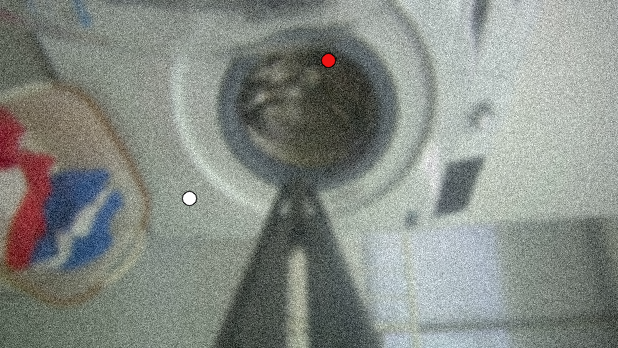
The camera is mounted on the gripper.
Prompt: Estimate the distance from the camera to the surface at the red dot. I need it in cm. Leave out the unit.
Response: 73.2

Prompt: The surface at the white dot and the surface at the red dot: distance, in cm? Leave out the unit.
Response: 55.9

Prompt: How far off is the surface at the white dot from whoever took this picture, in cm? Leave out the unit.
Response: 57.1

